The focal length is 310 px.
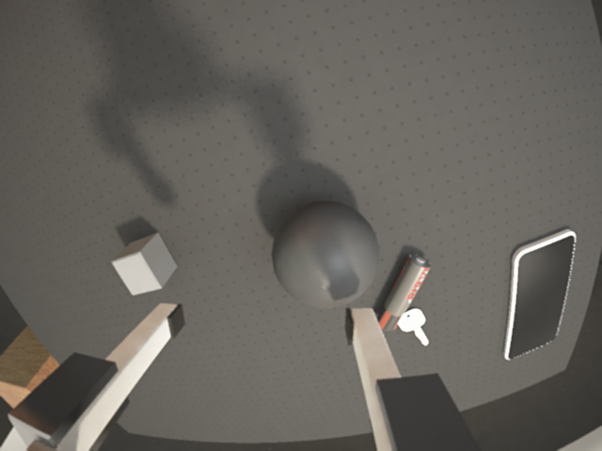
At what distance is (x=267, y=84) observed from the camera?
18.0cm

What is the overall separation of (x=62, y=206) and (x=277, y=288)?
0.22m

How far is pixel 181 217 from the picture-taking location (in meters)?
0.23

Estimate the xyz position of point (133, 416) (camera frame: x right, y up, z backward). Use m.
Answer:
(-0.280, -0.319, -0.392)

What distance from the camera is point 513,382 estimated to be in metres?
0.29

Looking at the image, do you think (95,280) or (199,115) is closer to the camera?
(199,115)

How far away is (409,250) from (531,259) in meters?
0.12

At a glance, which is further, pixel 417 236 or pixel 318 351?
pixel 318 351

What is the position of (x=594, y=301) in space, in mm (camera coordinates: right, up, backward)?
(1785, -461, -1237)

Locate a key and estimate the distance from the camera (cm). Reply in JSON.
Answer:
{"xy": [413, 322], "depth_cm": 25.0}

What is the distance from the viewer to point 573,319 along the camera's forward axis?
0.815 feet

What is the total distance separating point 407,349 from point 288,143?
21.9cm

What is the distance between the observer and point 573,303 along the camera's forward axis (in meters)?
0.24

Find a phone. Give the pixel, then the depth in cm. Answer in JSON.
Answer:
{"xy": [538, 292], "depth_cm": 22.4}

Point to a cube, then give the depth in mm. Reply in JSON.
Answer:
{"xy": [145, 264], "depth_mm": 206}

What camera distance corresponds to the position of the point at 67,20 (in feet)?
0.52

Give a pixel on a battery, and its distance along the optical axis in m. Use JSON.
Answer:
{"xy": [403, 291], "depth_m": 0.219}

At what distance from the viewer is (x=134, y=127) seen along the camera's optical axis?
19.6 cm

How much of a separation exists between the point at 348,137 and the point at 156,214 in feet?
0.51

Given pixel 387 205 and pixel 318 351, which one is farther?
pixel 318 351

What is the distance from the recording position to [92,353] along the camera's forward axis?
1.060ft
